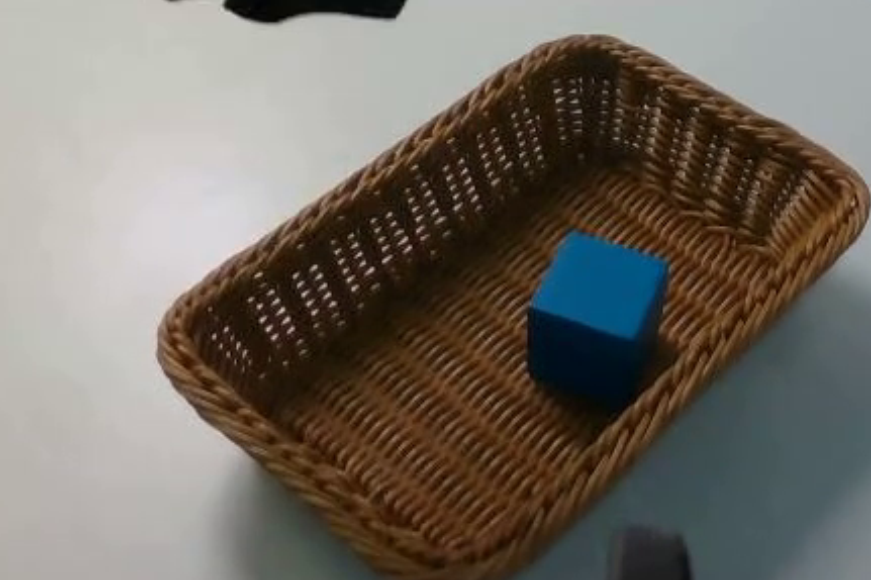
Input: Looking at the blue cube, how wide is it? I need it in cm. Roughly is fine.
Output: Looks like 6 cm.
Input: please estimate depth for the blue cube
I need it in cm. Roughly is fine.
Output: Depth: 54 cm.
